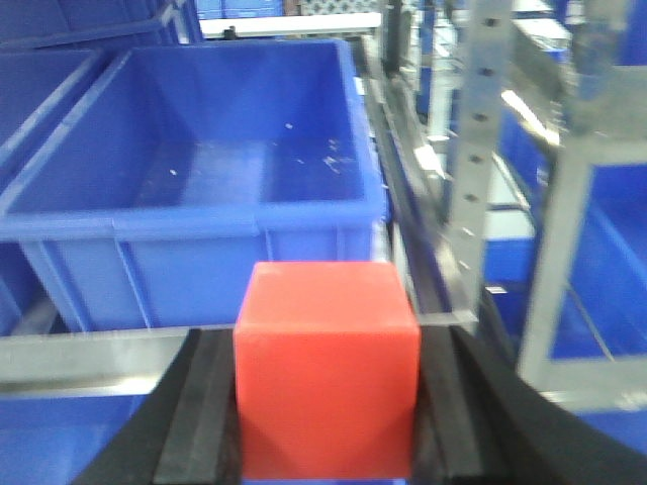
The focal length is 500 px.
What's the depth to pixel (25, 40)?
Approximately 795 mm.
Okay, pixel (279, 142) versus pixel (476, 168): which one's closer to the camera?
Pixel (476, 168).
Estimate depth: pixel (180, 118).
Approximately 859 mm.
